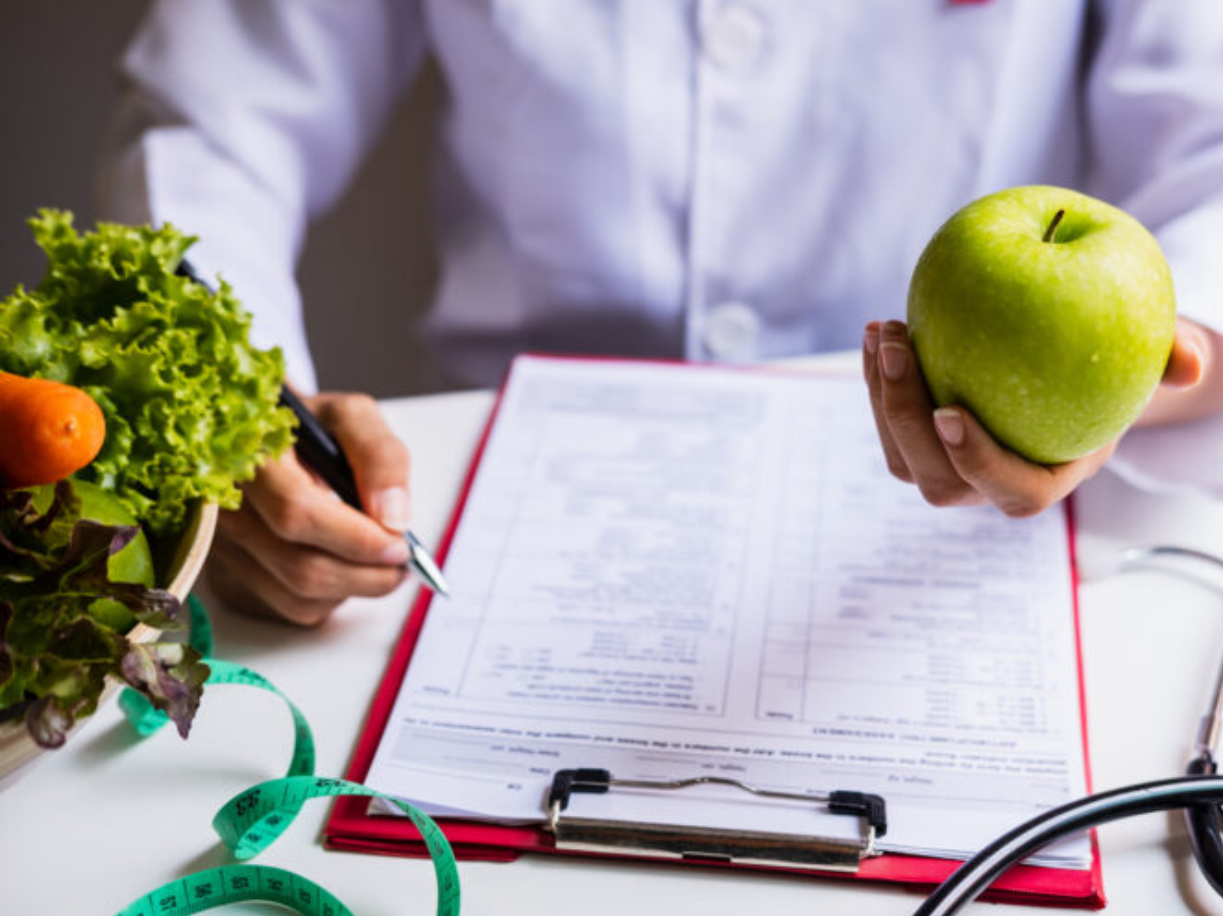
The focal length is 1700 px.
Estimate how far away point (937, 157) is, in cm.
72.3
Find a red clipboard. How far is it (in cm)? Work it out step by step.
Location: (531, 837)
Endpoints: (359, 743), (1096, 854)
Size in pixels = √((1096 − 359)² + (854 − 743)²) = 745 px
Actual size ≈ 21.6 cm
Distance = focal length × actual size / size in pixels = 1700 × 21.6 / 745 = 49.3 cm
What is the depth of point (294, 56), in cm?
74.1
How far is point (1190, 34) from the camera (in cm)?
68.5
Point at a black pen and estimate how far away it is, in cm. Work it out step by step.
Location: (337, 464)
Endpoints: (178, 265), (444, 593)
Size in pixels = √((444 − 178)² + (593 − 265)²) = 422 px
Actual size ≈ 14.3 cm
Distance = focal length × actual size / size in pixels = 1700 × 14.3 / 422 = 57.6 cm
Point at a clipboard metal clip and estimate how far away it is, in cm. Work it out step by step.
Location: (714, 835)
Endpoints: (547, 813), (876, 839)
Size in pixels = √((876 − 547)² + (839 − 813)²) = 330 px
Actual size ≈ 9.5 cm
Distance = focal length × actual size / size in pixels = 1700 × 9.5 / 330 = 48.9 cm
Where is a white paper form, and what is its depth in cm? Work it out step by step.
Location: (739, 619)
Endpoints: (446, 569), (1077, 674)
Size in pixels = √((1077 − 446)² + (674 − 569)²) = 640 px
Actual size ≈ 20.8 cm
Distance = focal length × actual size / size in pixels = 1700 × 20.8 / 640 = 55.2 cm
